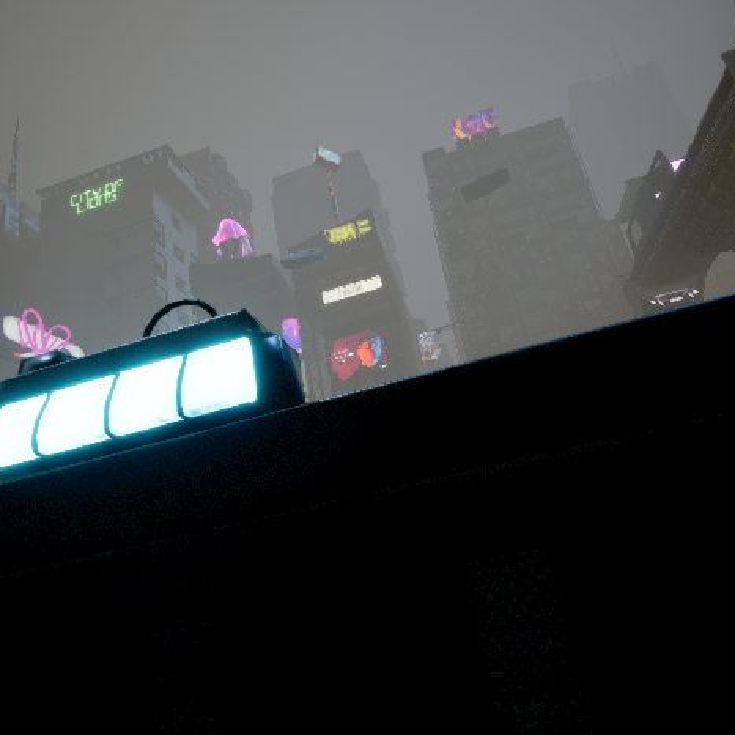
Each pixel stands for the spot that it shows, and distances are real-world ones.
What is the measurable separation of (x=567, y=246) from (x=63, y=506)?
61356mm

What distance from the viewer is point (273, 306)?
214 ft

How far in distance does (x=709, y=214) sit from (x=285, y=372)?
32.8 m

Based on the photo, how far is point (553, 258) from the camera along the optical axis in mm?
58171

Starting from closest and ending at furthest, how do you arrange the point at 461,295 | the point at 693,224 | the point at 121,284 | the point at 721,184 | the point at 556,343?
1. the point at 556,343
2. the point at 721,184
3. the point at 693,224
4. the point at 461,295
5. the point at 121,284

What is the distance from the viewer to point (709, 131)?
936 inches

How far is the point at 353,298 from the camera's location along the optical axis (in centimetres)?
6249

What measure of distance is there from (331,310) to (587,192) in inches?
1325

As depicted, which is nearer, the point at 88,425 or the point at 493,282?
the point at 88,425

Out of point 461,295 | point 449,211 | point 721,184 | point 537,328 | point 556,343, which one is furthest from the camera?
point 449,211

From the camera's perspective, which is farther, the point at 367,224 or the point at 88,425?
the point at 367,224

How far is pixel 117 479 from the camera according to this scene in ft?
5.83

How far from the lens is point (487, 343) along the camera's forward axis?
181 ft

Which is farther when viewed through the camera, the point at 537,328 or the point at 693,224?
the point at 537,328

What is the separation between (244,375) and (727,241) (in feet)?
119

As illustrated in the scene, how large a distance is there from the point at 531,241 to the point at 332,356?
27.0 metres

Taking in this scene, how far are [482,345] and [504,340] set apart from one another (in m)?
3.11

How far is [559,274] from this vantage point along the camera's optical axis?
57.4 meters

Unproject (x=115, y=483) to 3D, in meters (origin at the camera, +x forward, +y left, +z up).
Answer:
(1.77, 0.87, -0.41)

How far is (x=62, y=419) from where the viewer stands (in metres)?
1.86

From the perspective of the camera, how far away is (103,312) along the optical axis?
257 ft

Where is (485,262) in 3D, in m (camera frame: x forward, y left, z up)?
(60.38, -14.26, 12.45)

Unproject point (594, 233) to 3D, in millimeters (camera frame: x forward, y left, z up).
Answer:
(57955, -26265, 15306)
